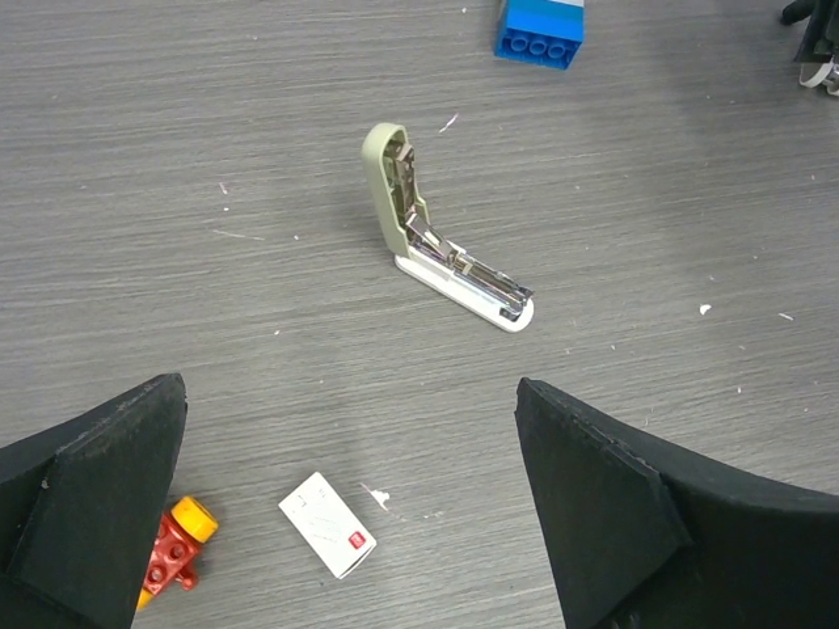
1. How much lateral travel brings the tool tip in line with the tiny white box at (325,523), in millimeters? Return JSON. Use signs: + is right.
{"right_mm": -16}
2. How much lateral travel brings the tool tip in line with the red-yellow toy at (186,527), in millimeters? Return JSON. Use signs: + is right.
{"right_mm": -94}
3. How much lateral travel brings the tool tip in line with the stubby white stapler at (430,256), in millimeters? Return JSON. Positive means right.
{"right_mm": 52}
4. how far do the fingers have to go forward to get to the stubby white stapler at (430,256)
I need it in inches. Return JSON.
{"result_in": 7.7}
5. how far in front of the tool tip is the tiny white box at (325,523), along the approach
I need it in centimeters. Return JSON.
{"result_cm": 3.9}
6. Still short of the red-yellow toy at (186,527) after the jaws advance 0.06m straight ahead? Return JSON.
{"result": false}
